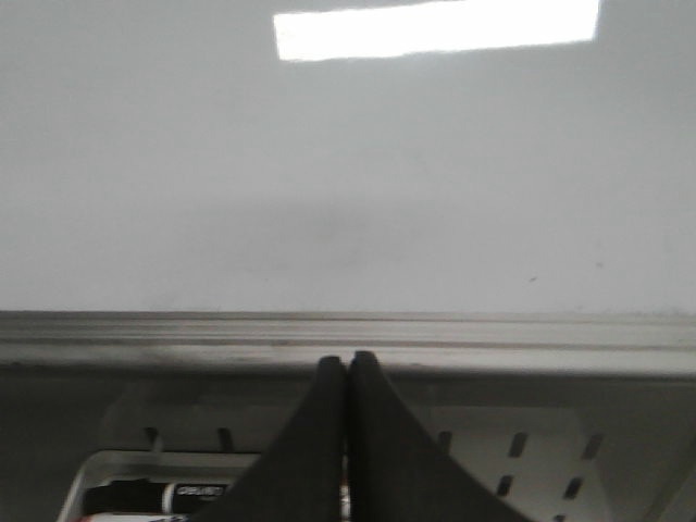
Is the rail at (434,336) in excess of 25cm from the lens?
no
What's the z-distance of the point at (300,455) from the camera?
7.6cm
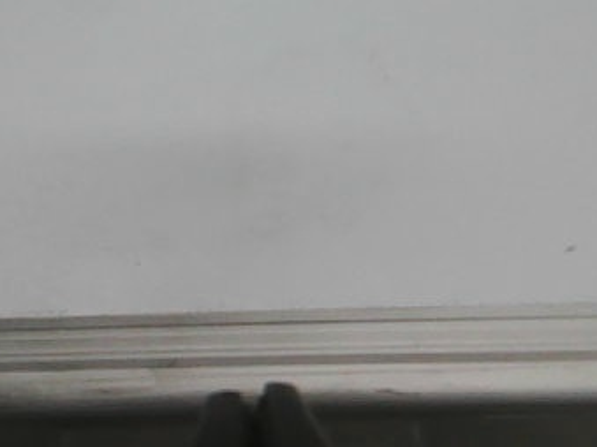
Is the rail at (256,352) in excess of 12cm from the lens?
yes
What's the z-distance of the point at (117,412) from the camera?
18.0cm
